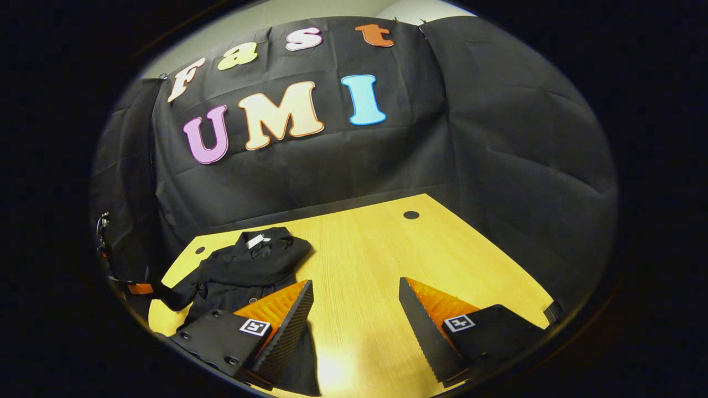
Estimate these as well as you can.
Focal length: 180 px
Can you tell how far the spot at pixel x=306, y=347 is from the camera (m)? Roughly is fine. 0.19 metres
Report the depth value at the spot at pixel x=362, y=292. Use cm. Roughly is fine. 30 centimetres
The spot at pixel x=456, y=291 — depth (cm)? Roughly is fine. 25 centimetres
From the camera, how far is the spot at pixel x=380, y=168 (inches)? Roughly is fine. 31 inches
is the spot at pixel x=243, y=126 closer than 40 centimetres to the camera no
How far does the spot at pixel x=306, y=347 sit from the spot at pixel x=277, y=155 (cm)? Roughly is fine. 76 centimetres
